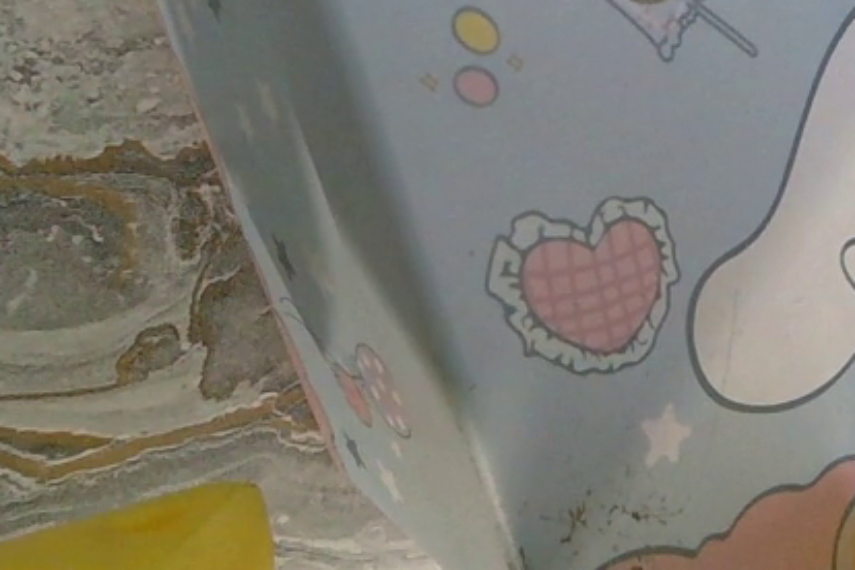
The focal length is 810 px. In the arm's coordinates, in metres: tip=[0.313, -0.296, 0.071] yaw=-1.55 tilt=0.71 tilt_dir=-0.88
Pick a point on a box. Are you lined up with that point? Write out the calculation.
Box: at (705, 141)
Where the gripper would land if lowered vertically: (560, 529)
Gap right in the image ~ 0.003 m
Gap up in the image ~ 0.043 m
Image right, in the arm's axes = (cos(yaw), sin(yaw)) = (cos(-1.55), sin(-1.55)) = (0.021, -1.000)
Image up, in the arm's axes = (-sin(yaw), cos(yaw)) = (1.000, 0.021)
Move = gap right * image right + gap up * image up = 0.003 * (0.021, -1.000) + 0.043 * (1.000, 0.021) = (0.043, -0.002) m
New position = tip + move = (0.313, -0.296) + (0.043, -0.002) = (0.356, -0.298) m
Distance to move = sqrt(0.043**2 + (-0.002)**2) = 0.043 m
Lined up (within 0.02 m)? 0.043 >= 0.02, so no
